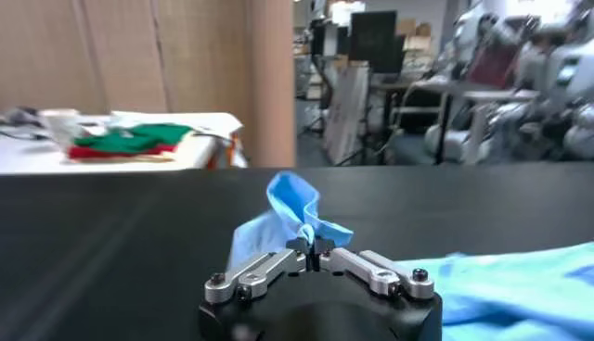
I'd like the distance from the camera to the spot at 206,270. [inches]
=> That's 12.3 in.
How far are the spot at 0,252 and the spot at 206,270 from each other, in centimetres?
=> Roughly 18.1 cm.
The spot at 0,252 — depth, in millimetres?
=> Estimated at 273 mm.
